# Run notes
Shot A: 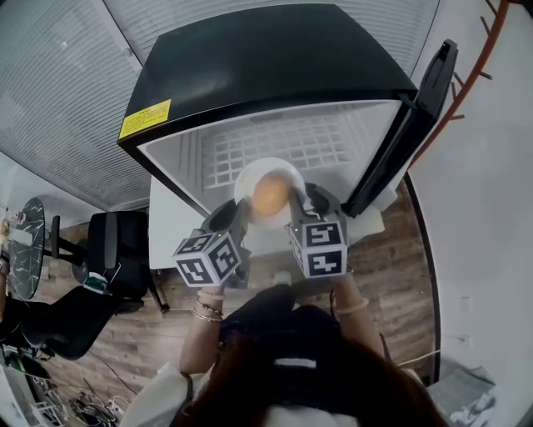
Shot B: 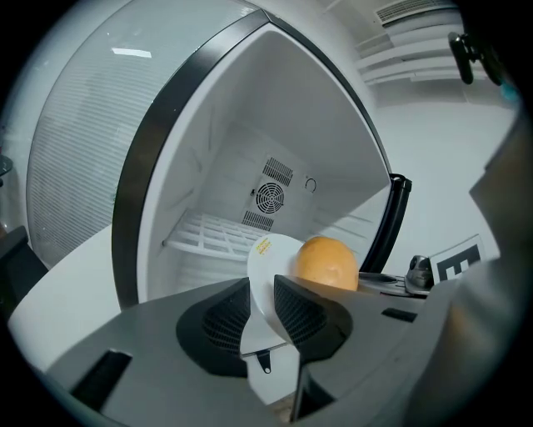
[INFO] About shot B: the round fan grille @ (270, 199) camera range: 31.4 centimeters.
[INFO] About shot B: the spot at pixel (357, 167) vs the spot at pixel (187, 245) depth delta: 13.0 centimeters.
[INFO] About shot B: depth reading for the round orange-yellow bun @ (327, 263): 11.6 centimeters.
